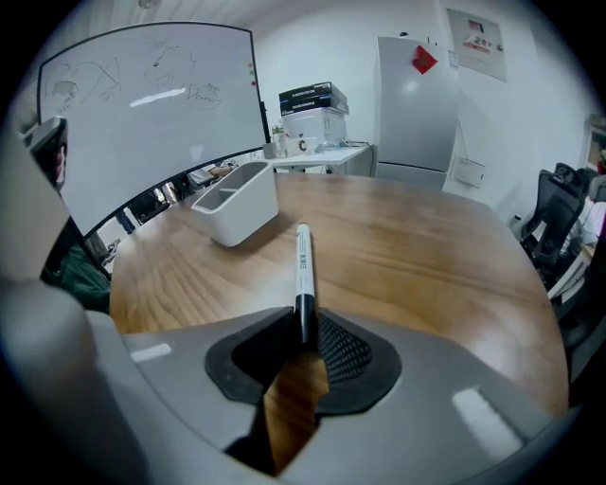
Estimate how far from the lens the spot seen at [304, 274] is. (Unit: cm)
13.3 centimeters

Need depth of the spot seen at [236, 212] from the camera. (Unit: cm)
17.5 centimeters

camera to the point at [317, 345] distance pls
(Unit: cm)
9.8 centimeters

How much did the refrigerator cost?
The photo can't tell.

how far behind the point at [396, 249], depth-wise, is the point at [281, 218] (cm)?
8.5 centimeters

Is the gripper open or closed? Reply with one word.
Closed

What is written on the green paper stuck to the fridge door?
The paper stuck to the fridge door is red, not green, and no writing on it can be made out.

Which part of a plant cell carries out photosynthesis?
The chloroplast

